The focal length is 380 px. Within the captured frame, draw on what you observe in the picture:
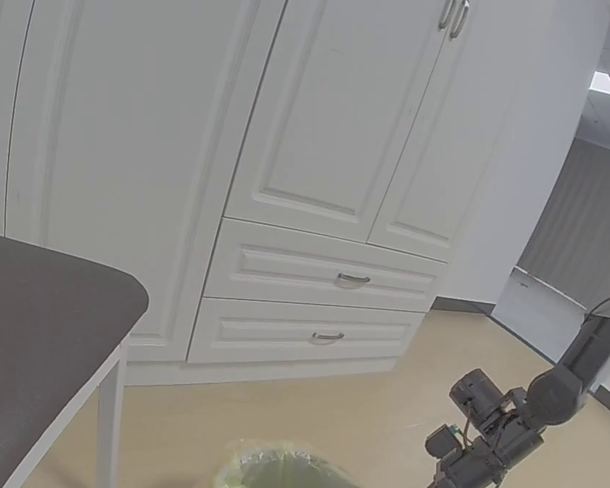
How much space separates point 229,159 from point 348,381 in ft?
2.651

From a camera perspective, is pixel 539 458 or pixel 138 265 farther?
pixel 539 458

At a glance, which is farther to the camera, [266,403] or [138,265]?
[266,403]

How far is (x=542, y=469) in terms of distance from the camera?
1043mm

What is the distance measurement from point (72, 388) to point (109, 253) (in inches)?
19.06

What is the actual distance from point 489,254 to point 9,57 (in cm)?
255.9

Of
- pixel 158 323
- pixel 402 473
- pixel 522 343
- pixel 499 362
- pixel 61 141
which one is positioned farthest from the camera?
pixel 522 343

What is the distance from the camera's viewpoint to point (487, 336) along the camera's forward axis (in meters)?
2.241

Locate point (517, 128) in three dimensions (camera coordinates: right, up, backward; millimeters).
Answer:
(1210, 694, -2046)

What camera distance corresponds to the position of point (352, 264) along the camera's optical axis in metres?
0.987

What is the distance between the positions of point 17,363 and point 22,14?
0.546 meters

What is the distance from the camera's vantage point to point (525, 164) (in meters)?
2.212

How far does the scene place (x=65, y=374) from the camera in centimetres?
22.2

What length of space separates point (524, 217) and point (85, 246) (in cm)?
262.7

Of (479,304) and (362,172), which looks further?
(479,304)

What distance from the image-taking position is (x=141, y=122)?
1.992 feet

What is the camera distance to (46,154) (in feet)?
1.770

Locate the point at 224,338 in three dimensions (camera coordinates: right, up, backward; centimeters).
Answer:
(-19.4, -22.6, -87.3)

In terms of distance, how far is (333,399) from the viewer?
3.426ft

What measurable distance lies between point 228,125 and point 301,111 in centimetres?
15.2

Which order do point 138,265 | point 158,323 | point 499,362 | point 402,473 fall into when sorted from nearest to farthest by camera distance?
point 138,265 < point 158,323 < point 402,473 < point 499,362

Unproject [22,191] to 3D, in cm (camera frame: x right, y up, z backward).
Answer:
(-46.4, 11.0, -53.5)

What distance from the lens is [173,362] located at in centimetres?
82.5
